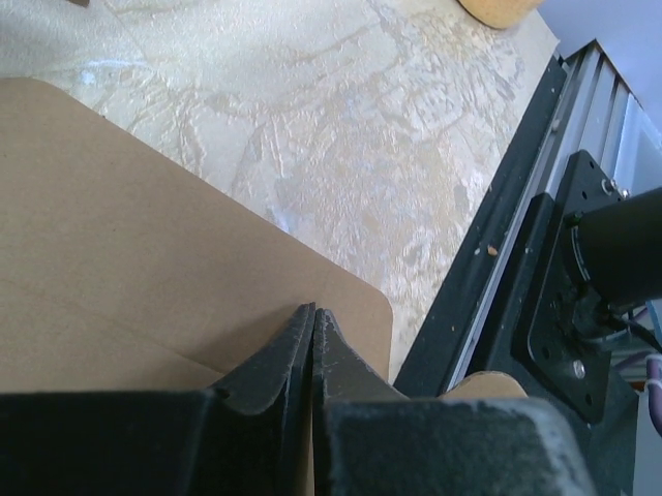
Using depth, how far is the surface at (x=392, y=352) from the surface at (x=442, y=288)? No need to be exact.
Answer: about 7 centimetres
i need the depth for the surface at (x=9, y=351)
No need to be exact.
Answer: about 10 centimetres
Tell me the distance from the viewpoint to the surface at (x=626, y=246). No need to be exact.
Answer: about 22 centimetres
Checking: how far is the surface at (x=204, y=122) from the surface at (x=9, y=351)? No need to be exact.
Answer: about 10 centimetres
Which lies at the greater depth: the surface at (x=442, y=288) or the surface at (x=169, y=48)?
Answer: the surface at (x=442, y=288)
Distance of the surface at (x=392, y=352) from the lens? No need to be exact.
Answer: about 17 centimetres
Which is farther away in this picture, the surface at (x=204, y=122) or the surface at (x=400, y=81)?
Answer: the surface at (x=400, y=81)
